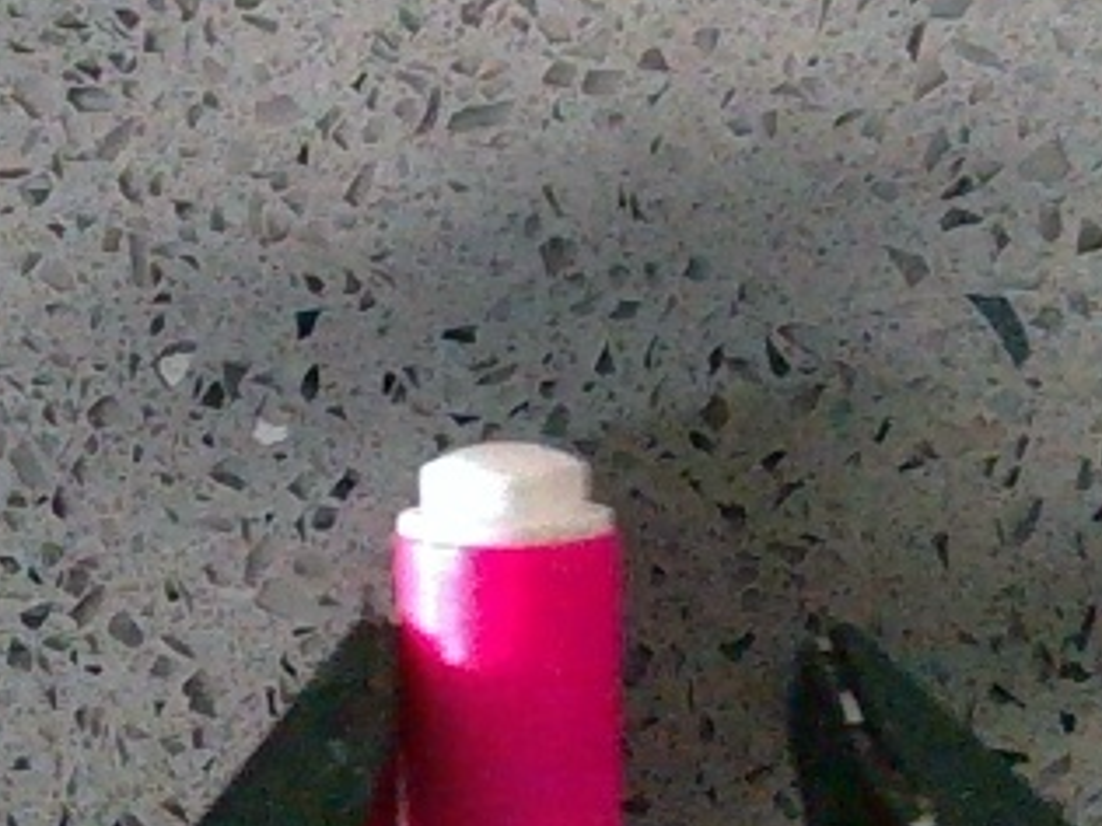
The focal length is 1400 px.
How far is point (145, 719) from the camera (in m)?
0.108
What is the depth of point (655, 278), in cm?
10.4
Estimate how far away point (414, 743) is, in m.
0.090
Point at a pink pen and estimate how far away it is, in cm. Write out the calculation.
Pixel: (505, 551)
Opposite edges: (402, 813), (615, 811)
Size in the image = sqrt((615 - 402)^2 + (813 - 811)^2) = 213 px
True size: about 1.4 cm
Distance from the camera = focal length * true size / size in the image = 1400 * 1.4 / 213 = 9.2 cm
